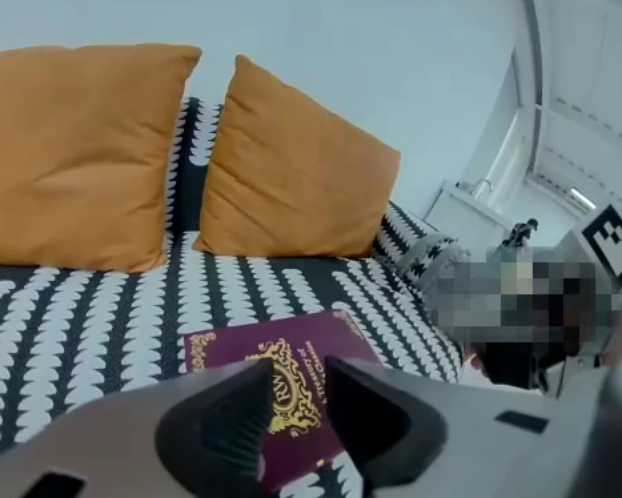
> Distance of the point at (312, 244) from the lens?
47.4 cm
> How far would I have to move to get from the point at (384, 107) to the point at (312, 244) in a straight line?
59.2 cm
> delta depth the point at (384, 107) vs the point at (247, 300)?
33.5 cm
> Please report the distance between the lens and the point at (217, 266).
34.0 cm
> Which one is farther, camera-wise: the point at (271, 167) or the point at (209, 309)?
the point at (271, 167)
> Estimate depth: the point at (135, 373).
14.3 cm
